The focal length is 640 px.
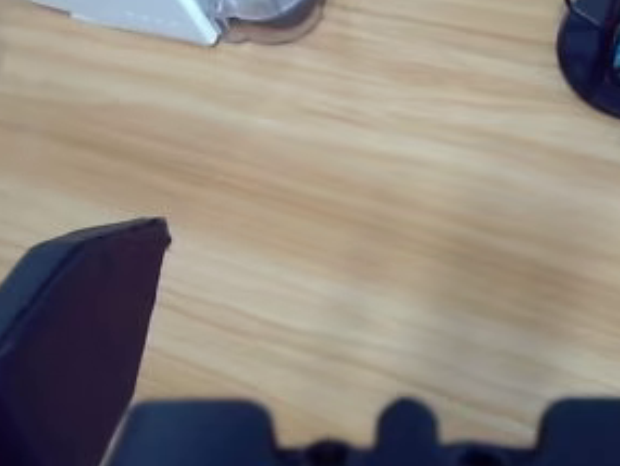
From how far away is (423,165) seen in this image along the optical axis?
0.39 metres

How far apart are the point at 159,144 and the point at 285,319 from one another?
156 mm

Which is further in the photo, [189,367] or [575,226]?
[189,367]

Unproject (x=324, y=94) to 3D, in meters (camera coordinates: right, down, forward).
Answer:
(0.010, -0.091, 0.432)

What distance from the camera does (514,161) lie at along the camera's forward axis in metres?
0.38

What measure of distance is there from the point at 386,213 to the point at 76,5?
278 mm

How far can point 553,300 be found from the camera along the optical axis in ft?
1.12

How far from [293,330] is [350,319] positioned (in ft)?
0.11

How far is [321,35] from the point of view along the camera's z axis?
449 millimetres

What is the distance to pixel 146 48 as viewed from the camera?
0.49 m

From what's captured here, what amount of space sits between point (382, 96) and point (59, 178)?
225 millimetres

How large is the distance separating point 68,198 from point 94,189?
1.8 centimetres

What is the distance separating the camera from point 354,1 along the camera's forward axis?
451mm

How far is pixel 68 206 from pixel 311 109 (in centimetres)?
17.3

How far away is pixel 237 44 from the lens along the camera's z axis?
1.530 feet

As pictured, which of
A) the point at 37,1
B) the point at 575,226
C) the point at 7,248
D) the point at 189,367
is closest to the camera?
the point at 575,226

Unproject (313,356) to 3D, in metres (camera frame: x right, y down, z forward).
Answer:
(0.002, 0.071, 0.371)

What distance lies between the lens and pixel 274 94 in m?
0.44

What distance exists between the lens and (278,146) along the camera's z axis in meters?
0.43

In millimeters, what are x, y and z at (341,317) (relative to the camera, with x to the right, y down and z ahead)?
(18, 49, 374)

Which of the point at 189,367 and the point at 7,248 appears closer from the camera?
the point at 189,367

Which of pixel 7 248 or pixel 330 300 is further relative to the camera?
pixel 7 248

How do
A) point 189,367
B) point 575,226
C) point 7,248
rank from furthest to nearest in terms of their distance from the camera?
point 7,248, point 189,367, point 575,226
